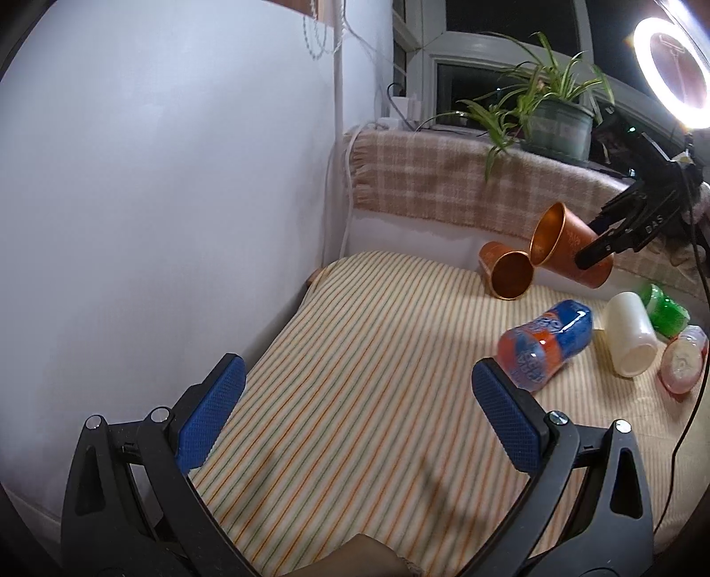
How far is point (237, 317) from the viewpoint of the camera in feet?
0.962

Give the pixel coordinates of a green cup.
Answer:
(663, 310)

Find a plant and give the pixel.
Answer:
[550,116]

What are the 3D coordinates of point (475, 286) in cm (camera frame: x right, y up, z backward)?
(17.5, -0.8, -37.4)

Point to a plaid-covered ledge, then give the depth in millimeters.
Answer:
[443,187], 383 millimeters

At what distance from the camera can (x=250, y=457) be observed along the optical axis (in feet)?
0.575

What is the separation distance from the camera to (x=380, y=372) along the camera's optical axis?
0.831 feet

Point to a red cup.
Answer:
[684,363]

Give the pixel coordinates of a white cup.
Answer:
(629, 339)

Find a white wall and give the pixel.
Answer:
(177, 199)

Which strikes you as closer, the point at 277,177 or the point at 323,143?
the point at 277,177

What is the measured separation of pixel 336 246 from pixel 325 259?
1.27 inches

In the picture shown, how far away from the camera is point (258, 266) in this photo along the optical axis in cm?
31.6

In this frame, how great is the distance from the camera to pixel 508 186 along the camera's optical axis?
1.125ft

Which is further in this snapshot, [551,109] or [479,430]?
[551,109]

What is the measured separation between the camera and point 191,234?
0.214 metres

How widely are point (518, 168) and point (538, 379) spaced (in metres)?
0.292

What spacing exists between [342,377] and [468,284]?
0.767ft

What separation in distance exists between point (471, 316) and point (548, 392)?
13.7cm

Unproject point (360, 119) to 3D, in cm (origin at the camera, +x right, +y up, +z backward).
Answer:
(0.8, 30.5, -45.4)

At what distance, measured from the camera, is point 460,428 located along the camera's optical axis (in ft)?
0.640

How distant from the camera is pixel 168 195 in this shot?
179mm
